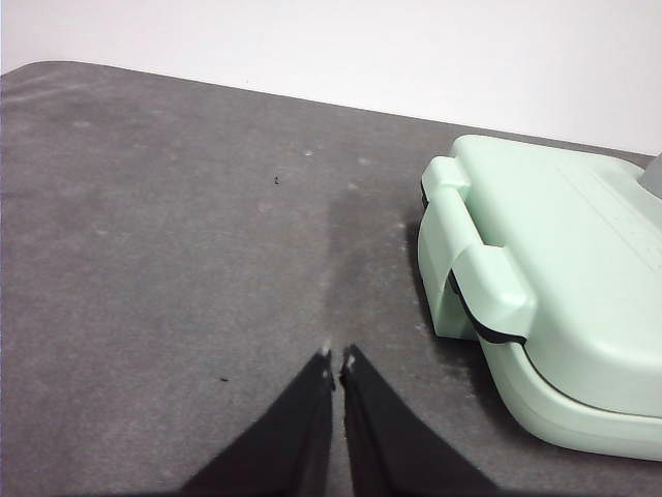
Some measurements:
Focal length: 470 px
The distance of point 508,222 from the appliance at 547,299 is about 6.8cm.
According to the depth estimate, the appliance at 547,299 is 22.1cm from the camera.
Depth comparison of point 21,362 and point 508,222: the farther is point 508,222.
